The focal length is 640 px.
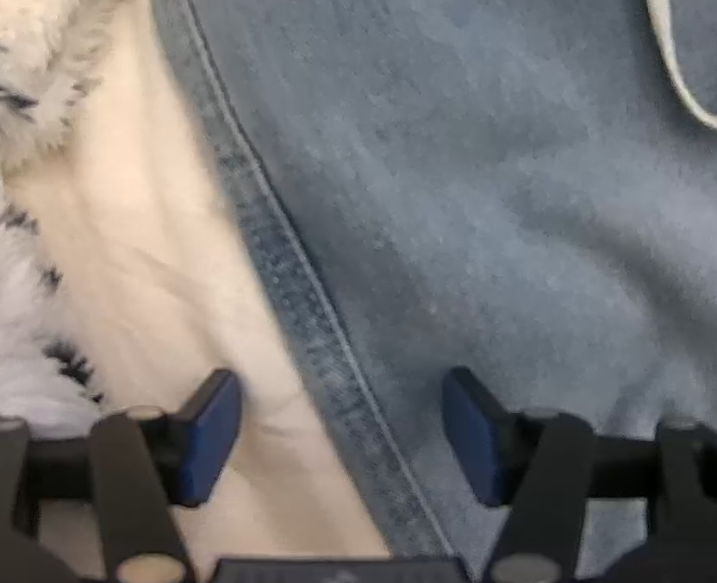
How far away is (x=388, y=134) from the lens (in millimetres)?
167

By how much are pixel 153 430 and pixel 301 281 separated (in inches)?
3.00

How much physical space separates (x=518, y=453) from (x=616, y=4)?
0.163 metres

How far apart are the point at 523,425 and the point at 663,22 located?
0.160 metres

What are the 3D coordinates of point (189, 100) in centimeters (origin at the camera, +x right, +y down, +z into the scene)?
(-4.7, -5.3, 16.8)

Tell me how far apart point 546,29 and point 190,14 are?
11.0cm

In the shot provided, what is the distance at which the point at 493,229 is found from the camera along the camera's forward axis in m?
0.175

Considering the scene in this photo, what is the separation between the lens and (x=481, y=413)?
0.111 metres

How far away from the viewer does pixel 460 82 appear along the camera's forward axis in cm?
17.2

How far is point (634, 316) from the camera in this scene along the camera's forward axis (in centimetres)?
18.1

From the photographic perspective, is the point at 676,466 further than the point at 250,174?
No

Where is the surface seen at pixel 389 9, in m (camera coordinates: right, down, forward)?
(0.009, -0.078, 0.166)

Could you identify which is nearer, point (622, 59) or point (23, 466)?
point (23, 466)

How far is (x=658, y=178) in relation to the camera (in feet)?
0.620

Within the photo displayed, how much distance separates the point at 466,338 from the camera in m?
0.168

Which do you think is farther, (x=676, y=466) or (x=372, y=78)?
(x=372, y=78)

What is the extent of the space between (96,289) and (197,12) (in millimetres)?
87

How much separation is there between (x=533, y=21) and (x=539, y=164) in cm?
4.7

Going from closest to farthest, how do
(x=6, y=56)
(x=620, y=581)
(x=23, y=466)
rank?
(x=620, y=581), (x=23, y=466), (x=6, y=56)

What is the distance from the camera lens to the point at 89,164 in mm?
183

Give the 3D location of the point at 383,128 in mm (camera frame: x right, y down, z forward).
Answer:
(7, -43, 166)

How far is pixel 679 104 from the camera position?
7.59 inches

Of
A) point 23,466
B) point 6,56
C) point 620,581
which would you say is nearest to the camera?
point 620,581
